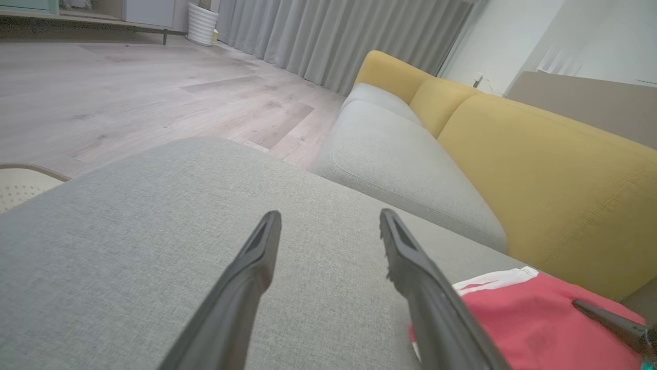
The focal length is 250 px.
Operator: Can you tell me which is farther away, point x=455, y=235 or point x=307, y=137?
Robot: point x=307, y=137
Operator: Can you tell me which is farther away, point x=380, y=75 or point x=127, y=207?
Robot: point x=380, y=75
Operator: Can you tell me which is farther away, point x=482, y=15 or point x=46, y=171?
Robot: point x=482, y=15
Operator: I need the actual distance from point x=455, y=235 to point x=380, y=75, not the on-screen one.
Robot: 2.58 m
